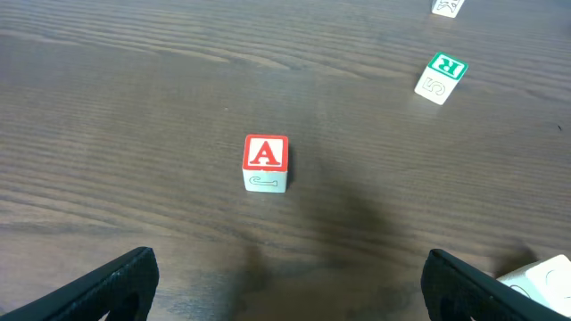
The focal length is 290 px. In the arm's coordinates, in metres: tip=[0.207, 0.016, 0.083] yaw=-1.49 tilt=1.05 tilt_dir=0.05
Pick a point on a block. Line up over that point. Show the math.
Block: pixel (264, 164)
Spot straight below the gripper: (277, 305)
Gap right in the picture ≈ -0.013 m
Gap up in the picture ≈ 0.080 m
Picture right, in the arm's axes = (cos(yaw), sin(yaw)) = (cos(-1.49), sin(-1.49)) = (0.081, -0.997)
Picture up, in the arm's axes = (-sin(yaw), cos(yaw)) = (0.997, 0.081)
Move = gap right * picture right + gap up * picture up = -0.013 * (0.081, -0.997) + 0.080 * (0.997, 0.081) = (0.079, 0.019) m
New position = tip + move = (0.207, 0.016) + (0.079, 0.019) = (0.286, 0.035) m
Length of the move = sqrt(0.079^2 + 0.019^2) = 0.081 m
Lined up before moving (within 0.02 m)? 0.081 >= 0.02, so no
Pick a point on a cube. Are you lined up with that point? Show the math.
Cube: pixel (540, 280)
Spot straight below the gripper: (277, 305)
Gap right in the picture ≈ 0.145 m
Gap up in the picture ≈ 0.009 m
Picture right, in the arm's axes = (cos(yaw), sin(yaw)) = (cos(-1.49), sin(-1.49)) = (0.081, -0.997)
Picture up, in the arm's axes = (-sin(yaw), cos(yaw)) = (0.997, 0.081)
Move = gap right * picture right + gap up * picture up = 0.145 * (0.081, -0.997) + 0.009 * (0.997, 0.081) = (0.021, -0.144) m
New position = tip + move = (0.207, 0.016) + (0.021, -0.144) = (0.228, -0.128) m
Length of the move = sqrt(0.021^2 + (-0.144)^2) = 0.146 m
Lined up (within 0.02 m)? 0.146 >= 0.02, so no
